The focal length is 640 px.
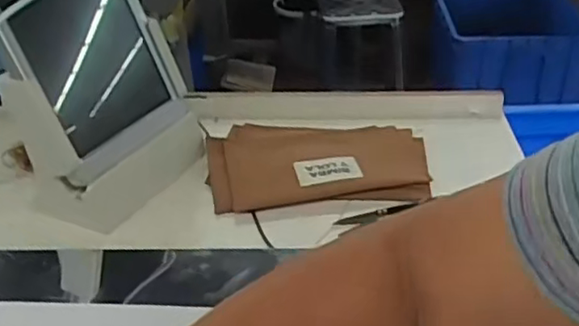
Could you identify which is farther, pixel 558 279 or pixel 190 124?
pixel 190 124

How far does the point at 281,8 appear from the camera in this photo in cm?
275.3

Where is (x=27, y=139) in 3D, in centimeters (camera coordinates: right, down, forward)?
(-21.2, -1.9, 52.8)

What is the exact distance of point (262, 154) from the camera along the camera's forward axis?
62.4cm

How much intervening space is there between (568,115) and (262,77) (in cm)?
186.3

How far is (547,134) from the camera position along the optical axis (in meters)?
0.790

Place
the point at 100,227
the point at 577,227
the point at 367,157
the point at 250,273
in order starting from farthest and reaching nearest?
the point at 367,157
the point at 100,227
the point at 250,273
the point at 577,227

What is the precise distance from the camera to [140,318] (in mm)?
428

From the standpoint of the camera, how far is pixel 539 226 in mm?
269

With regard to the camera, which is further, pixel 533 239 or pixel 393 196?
pixel 393 196

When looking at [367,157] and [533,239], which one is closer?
[533,239]

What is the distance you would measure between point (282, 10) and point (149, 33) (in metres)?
2.239

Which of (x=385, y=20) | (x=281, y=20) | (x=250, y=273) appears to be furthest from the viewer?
(x=281, y=20)

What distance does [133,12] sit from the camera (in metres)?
0.596

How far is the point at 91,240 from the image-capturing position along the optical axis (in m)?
0.540

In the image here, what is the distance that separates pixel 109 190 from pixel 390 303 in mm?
313

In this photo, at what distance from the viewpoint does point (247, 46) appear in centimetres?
287.7

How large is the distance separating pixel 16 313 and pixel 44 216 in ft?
0.472

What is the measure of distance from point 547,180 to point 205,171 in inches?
15.46

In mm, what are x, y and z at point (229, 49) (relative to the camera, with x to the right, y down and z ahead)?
(-266, -509, 2870)

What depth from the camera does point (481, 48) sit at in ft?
7.368

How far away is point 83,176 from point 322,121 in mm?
271

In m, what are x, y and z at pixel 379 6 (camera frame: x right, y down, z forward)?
(0.305, -0.526, 2.134)
